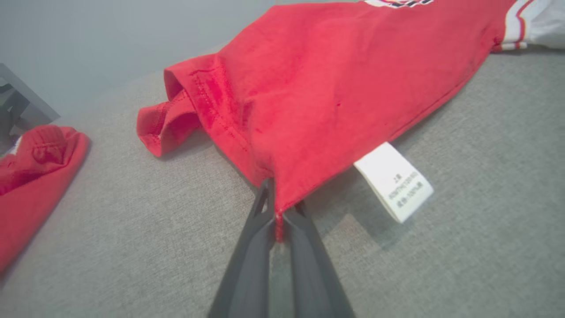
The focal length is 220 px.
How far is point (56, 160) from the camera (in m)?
0.18
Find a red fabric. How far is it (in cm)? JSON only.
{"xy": [38, 170], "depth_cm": 16.8}
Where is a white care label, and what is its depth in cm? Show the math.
Location: (412, 187)
Edges: (373, 150), (417, 208)
Size in the image = sqrt((417 - 373)^2 + (208 - 150)^2) = 73 px
Real size: about 3.2 cm
Depth = focal length * real size / size in the image = 220 * 3.2 / 73 = 9.6 cm
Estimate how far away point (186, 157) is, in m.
0.17
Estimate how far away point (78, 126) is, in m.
0.25
